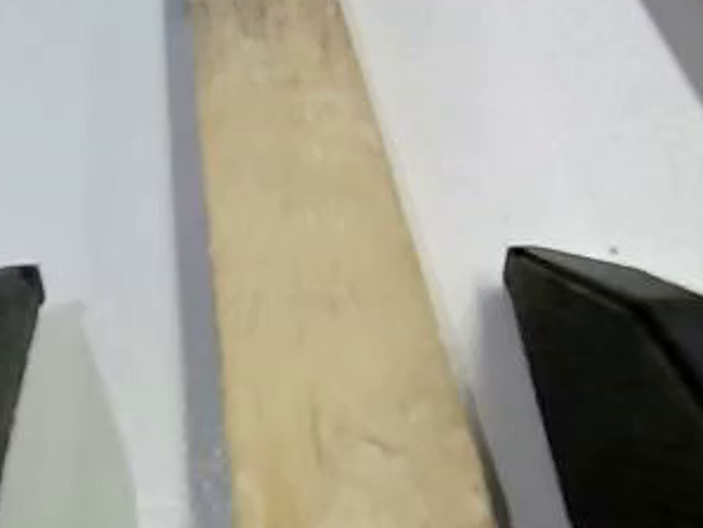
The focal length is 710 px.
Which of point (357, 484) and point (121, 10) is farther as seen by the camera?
point (121, 10)

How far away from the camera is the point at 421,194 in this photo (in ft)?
0.40

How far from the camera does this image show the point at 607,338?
0.256 feet

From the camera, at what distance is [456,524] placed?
7.6 centimetres

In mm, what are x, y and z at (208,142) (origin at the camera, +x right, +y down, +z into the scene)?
(-21, -18, 101)

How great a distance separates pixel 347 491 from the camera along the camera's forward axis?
7.7cm

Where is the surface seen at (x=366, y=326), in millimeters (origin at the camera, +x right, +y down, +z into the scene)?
(2, 8, 88)

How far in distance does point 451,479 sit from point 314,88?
0.197 ft

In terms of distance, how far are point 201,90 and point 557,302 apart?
59mm

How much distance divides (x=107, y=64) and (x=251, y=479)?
0.09m

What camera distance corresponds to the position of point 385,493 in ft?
0.25

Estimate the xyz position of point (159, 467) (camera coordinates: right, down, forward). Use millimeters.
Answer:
(-26, 28, 95)

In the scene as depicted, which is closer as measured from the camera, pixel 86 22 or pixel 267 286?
pixel 267 286

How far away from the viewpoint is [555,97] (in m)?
0.13

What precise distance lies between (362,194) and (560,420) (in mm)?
37

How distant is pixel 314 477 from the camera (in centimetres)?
7.7

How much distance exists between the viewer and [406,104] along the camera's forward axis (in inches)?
5.14

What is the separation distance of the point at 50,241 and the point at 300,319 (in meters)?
0.05

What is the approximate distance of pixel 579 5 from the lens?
145 mm

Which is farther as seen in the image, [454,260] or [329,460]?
[454,260]

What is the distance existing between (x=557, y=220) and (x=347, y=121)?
3.8 centimetres
